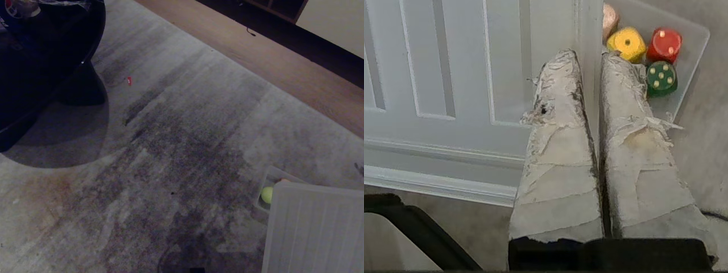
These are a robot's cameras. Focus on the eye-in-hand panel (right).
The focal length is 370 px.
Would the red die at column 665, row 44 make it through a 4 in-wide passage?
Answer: Yes.
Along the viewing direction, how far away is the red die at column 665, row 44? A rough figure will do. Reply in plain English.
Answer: Looking through the camera, the red die at column 665, row 44 is about 23 in away.
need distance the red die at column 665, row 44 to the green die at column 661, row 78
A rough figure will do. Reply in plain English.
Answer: From the red die at column 665, row 44 to the green die at column 661, row 78 it is 2 in.
